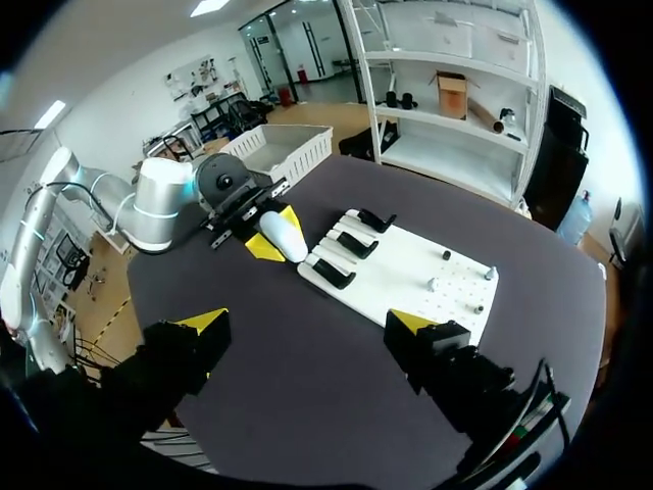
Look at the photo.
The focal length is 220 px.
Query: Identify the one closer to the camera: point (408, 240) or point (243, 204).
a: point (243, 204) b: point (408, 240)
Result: a
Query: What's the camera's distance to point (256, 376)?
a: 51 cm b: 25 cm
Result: b
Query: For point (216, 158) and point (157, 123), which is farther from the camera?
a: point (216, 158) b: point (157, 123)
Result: b
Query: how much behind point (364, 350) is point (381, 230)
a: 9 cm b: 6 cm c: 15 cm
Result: a
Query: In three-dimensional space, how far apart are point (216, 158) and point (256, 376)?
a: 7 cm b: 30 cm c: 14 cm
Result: b
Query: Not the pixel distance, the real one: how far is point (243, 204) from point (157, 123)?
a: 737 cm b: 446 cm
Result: b
